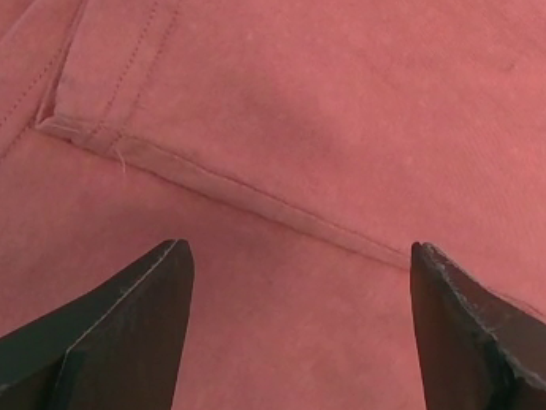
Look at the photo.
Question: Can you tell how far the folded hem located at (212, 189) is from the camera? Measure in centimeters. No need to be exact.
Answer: Roughly 20 cm.

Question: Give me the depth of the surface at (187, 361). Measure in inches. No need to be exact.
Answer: Roughly 8 in.

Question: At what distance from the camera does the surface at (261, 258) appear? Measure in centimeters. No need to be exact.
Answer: Roughly 21 cm.

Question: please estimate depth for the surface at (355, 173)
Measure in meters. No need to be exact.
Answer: Roughly 0.21 m.

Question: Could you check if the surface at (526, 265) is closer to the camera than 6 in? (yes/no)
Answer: No.

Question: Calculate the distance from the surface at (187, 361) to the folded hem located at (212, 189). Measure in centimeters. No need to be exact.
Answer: Roughly 6 cm.

